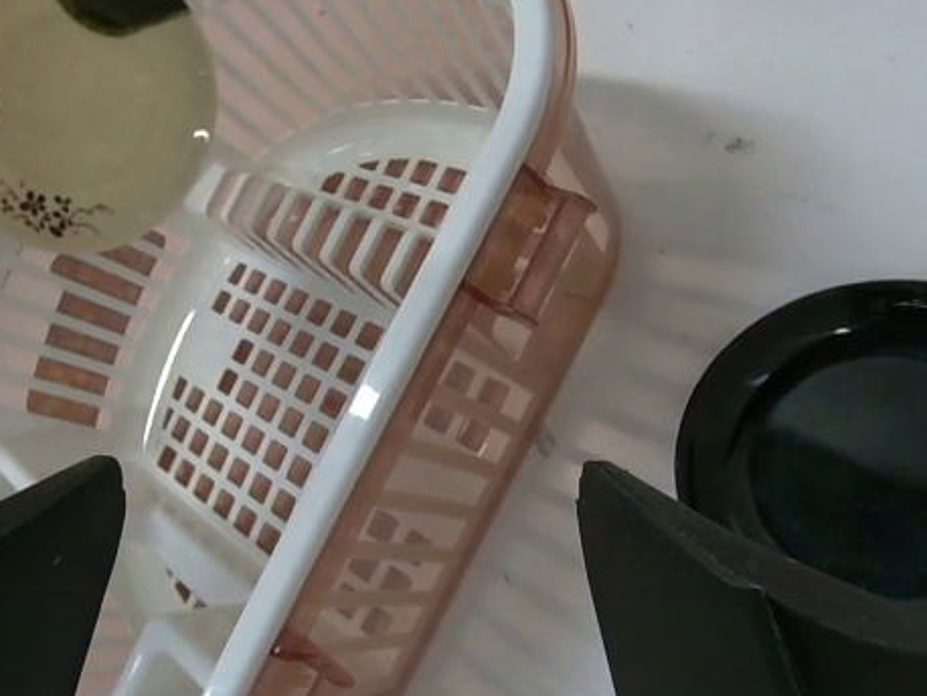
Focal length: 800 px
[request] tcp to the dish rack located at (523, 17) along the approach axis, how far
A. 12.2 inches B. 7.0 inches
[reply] B. 7.0 inches
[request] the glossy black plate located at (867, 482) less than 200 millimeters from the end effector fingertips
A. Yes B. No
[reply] B. No
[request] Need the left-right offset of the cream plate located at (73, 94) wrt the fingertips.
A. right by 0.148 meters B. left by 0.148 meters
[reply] B. left by 0.148 meters
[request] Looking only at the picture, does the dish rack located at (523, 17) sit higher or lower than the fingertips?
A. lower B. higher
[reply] B. higher
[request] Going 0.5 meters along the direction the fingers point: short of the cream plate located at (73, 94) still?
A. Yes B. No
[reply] B. No
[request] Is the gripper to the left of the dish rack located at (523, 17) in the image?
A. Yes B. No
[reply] A. Yes
